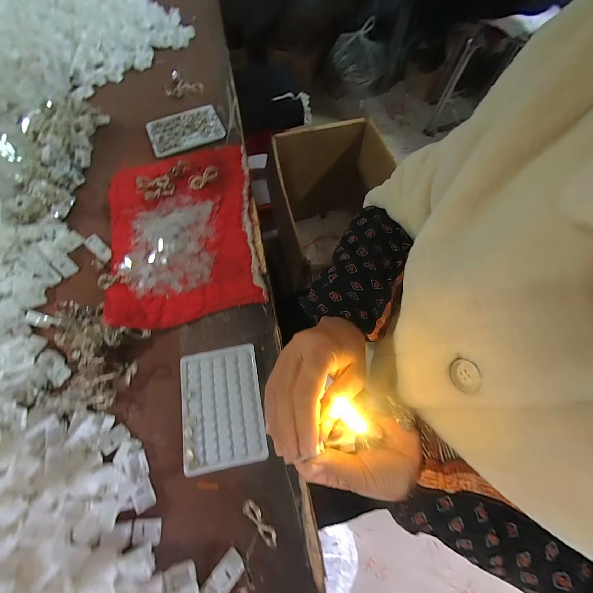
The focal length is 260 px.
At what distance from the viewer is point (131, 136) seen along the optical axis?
51.7cm

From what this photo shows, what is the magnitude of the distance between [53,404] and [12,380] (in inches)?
2.41

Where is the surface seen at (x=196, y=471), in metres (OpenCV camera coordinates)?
(-0.110, 0.193, 0.286)

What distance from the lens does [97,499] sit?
0.856 feet

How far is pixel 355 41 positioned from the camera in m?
1.426

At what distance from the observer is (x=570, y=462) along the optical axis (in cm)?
15.2

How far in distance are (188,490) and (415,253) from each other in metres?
0.337

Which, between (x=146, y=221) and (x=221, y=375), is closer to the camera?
(x=221, y=375)

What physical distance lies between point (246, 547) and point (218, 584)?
37 millimetres

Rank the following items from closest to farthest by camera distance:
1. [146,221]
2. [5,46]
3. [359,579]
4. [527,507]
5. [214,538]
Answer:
[527,507] → [214,538] → [146,221] → [5,46] → [359,579]

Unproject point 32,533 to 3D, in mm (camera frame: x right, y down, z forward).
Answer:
(-223, 200, 220)

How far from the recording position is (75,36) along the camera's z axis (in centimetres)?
54.8

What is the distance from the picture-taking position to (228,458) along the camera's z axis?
0.962 feet

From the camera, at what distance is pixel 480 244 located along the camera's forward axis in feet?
0.574

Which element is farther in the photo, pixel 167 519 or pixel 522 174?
pixel 167 519

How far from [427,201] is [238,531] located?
1.310 feet

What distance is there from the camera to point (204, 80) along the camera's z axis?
1.784ft

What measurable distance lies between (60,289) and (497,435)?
53.6 centimetres

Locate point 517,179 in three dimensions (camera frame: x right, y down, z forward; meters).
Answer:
(0.142, -0.075, 0.168)

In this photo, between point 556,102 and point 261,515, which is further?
point 261,515

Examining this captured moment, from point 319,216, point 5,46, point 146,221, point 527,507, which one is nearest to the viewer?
point 527,507

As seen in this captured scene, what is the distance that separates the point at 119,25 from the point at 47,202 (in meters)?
0.490

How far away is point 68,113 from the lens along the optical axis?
1.392 feet
